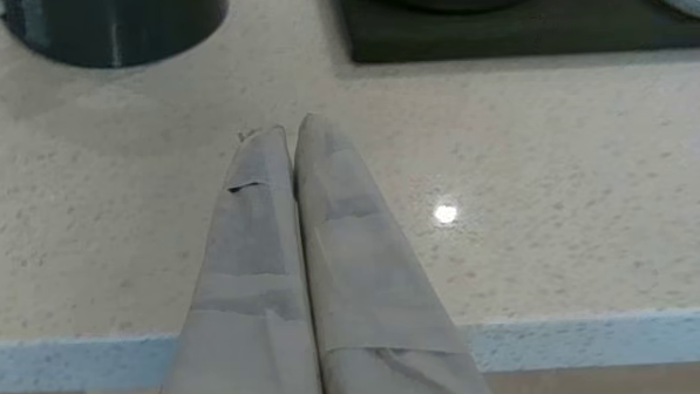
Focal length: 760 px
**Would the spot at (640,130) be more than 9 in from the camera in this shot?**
yes

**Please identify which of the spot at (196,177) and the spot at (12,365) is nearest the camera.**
the spot at (12,365)

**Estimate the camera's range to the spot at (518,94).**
approx. 17.4 in

